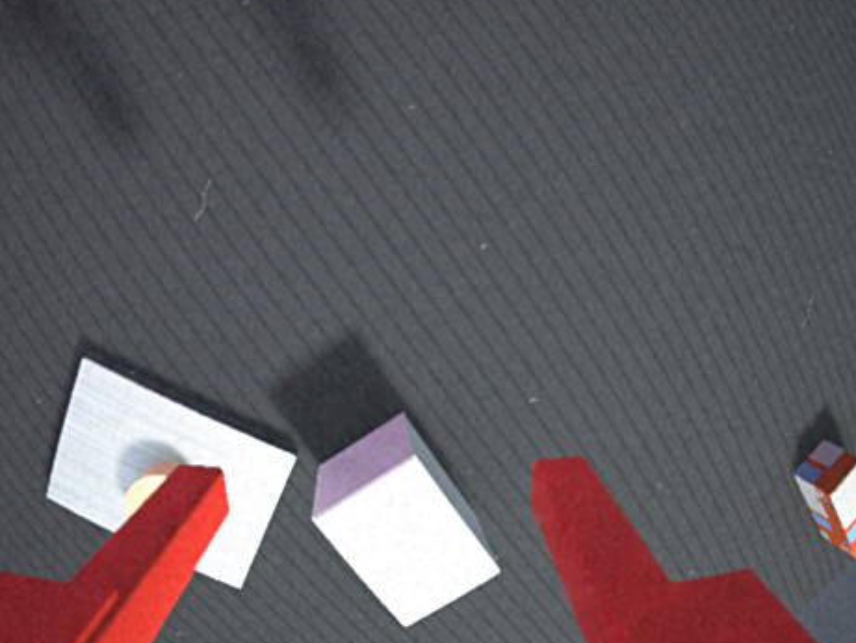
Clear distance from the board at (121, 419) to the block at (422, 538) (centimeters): 1.1
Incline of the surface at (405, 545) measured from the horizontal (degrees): 0
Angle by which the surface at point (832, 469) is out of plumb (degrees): 0
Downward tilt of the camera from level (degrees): 79
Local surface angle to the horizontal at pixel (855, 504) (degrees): 0
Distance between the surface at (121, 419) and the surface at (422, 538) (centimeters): 13.4
